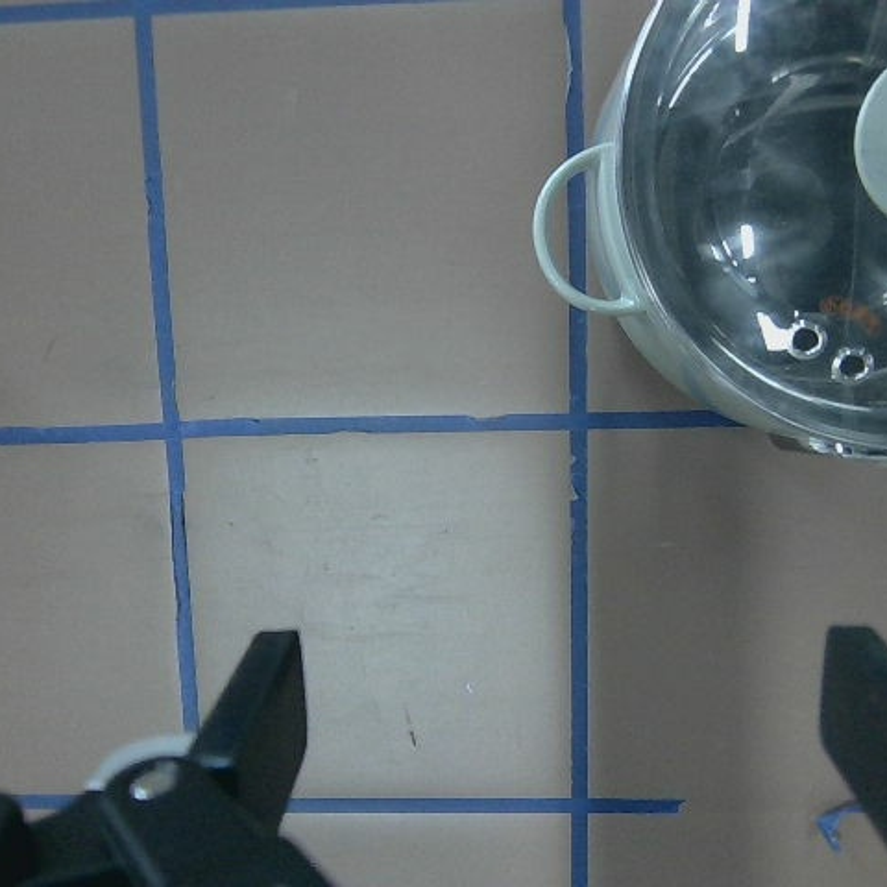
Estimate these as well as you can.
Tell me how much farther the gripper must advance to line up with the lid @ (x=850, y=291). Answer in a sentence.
The axial distance from the jaws to the lid @ (x=850, y=291) is 303 millimeters.
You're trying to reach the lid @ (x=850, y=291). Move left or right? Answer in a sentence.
From the hand's current position, the lid @ (x=850, y=291) is to the right.
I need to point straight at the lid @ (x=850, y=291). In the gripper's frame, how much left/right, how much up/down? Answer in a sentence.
The in-plane displacement from the gripper axis to the lid @ (x=850, y=291) amounts to 161 millimeters right and 55 millimeters up.
